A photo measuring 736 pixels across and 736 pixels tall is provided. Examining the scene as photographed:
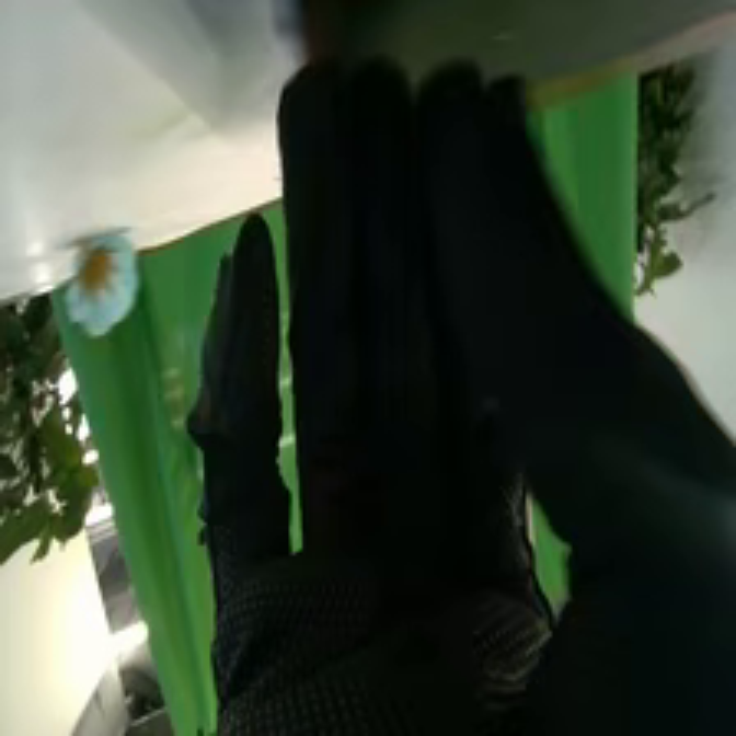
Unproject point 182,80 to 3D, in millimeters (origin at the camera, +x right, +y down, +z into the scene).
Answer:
(-49, -41, 95)

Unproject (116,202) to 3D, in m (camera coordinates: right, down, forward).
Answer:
(-0.115, -0.041, 0.166)

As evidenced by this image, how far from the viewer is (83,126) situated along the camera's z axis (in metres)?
0.097

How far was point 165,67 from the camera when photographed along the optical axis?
0.286 feet

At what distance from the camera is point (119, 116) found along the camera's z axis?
10.0cm

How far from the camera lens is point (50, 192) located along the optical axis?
0.128 m

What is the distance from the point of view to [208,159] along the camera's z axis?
0.524ft

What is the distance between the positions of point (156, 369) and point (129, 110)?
4.174 feet

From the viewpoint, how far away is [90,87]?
0.273 ft

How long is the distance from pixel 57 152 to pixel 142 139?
2.2cm

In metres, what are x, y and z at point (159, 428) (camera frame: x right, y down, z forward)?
(-0.707, 0.119, 1.230)

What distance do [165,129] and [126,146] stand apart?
0.013 metres

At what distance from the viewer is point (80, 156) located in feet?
0.369

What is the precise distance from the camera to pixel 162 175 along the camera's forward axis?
157mm

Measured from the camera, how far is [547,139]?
1.246 m
